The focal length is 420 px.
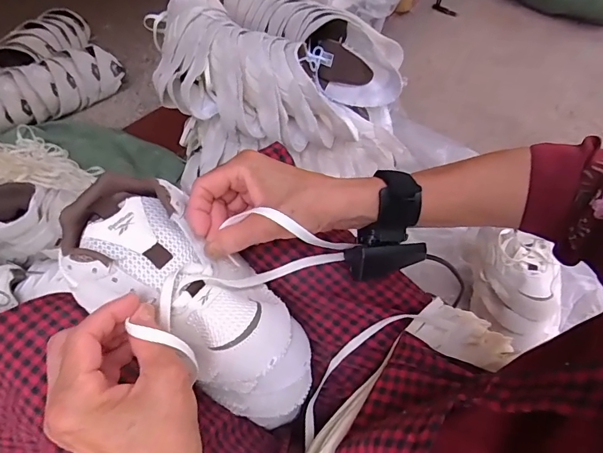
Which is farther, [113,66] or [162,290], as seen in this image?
[113,66]

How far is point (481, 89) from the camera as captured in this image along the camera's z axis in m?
1.232

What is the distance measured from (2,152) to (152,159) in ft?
1.191

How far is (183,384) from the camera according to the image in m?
0.264

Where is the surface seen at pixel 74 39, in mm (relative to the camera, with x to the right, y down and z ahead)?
(-705, -581, 1305)

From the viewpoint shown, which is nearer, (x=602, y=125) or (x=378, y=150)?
(x=378, y=150)

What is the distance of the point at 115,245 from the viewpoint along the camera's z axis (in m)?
0.323

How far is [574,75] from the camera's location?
122.6 cm

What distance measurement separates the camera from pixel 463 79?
1.249 m

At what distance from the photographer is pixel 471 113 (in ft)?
4.012

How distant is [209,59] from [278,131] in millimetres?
173

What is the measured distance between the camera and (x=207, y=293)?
1.080 feet

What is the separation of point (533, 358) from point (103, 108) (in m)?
1.197

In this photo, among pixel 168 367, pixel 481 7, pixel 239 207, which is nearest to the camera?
pixel 168 367

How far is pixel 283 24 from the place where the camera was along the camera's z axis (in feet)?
2.645

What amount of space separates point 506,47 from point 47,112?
133.8 centimetres

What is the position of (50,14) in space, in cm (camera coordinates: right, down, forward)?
(-77.1, -65.1, 128.8)

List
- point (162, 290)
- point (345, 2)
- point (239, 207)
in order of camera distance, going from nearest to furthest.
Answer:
point (162, 290)
point (239, 207)
point (345, 2)

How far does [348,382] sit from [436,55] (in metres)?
1.174

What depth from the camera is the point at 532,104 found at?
120.8 cm

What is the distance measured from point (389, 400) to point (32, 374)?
0.871 feet

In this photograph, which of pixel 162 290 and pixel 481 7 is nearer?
pixel 162 290

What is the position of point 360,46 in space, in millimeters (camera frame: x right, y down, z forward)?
(111, -337, 788)
